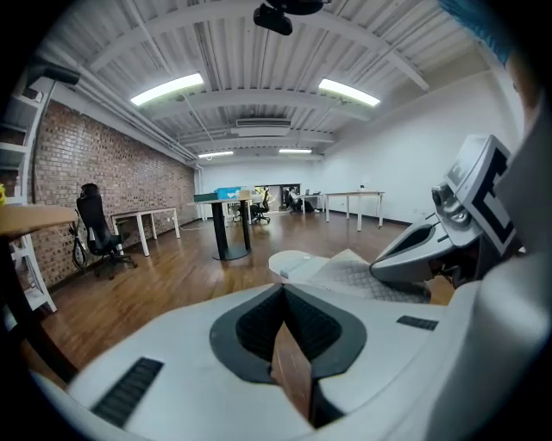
<question>What's the camera depth reading for the spot at pixel (191, 218)? Round it.</question>
<answer>approximately 16 feet</answer>
<question>How far from the camera would you say the spot at pixel (183, 195) is? Round it.</question>
<answer>approximately 14 feet</answer>
<question>What distance separates the spot at pixel (178, 248) from the camera? Round it.</question>
<answer>approximately 6 feet</answer>
<question>Along the viewing direction, how far away is the spot at pixel (368, 219)? Round it.</question>
<answer>approximately 11 feet</answer>
<question>Determine whether the spot at pixel (167, 153) is positioned at a distance of less than 20 feet from the camera. Reply YES or NO.</question>
<answer>YES</answer>
<question>What's the depth to the spot at pixel (342, 188)? Round it.</question>
<answer>approximately 14 feet</answer>
<question>Estimate the distance between the camera and the spot at pixel (348, 121). Round it.</question>
<answer>approximately 11 feet</answer>
